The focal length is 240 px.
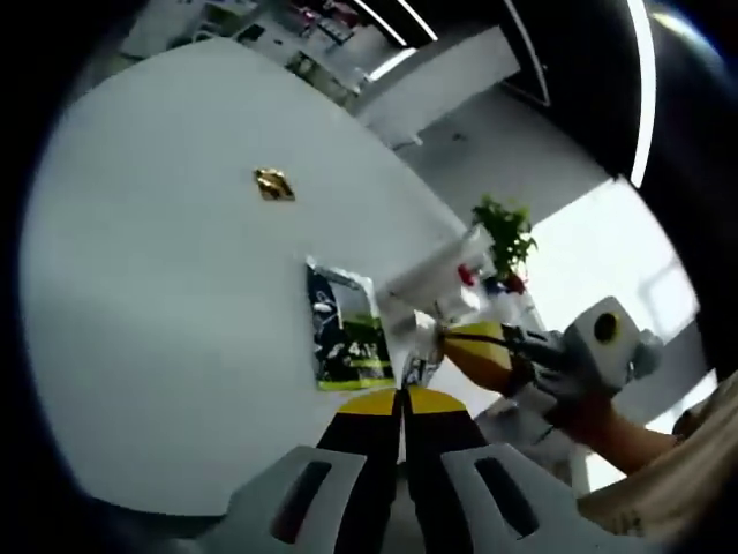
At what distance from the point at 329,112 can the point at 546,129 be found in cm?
290.7

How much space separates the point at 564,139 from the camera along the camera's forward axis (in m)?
2.022

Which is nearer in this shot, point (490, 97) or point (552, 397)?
point (552, 397)

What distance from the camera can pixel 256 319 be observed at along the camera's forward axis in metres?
0.200

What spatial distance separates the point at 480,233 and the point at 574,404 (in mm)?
219

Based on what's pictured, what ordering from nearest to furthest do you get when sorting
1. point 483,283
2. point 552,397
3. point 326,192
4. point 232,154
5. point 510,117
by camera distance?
1. point 552,397
2. point 232,154
3. point 326,192
4. point 483,283
5. point 510,117

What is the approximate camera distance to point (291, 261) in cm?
27.1

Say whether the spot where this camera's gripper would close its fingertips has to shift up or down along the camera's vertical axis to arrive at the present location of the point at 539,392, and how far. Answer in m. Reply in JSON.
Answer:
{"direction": "down", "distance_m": 0.025}

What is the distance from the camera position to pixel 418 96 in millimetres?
2090

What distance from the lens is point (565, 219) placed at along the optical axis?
2.027 m

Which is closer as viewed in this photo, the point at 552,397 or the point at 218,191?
the point at 552,397

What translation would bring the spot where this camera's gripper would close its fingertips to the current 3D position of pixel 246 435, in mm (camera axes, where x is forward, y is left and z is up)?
(11, 109, -66)

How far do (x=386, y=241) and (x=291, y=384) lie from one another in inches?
14.58

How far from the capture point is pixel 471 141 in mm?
2658

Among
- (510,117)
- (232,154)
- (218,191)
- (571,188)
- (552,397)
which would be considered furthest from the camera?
(510,117)

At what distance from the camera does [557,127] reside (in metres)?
2.061

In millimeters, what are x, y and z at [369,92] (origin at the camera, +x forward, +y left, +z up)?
(2107, 251, 2130)

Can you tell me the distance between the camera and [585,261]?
188.1 centimetres

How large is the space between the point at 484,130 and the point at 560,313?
2.398m

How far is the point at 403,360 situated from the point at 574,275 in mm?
2401

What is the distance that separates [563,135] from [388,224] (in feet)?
10.077

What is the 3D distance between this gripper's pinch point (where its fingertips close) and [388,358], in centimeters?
19.8

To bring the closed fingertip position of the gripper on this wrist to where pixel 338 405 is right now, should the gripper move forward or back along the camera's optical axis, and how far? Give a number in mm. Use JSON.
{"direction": "forward", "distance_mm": 97}

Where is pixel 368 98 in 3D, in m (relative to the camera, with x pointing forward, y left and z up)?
(2.102, 0.258, 2.024)

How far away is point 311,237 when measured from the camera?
0.324 m

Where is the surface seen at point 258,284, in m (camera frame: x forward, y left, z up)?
(0.220, 0.134, 0.000)

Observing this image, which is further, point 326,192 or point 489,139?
point 489,139
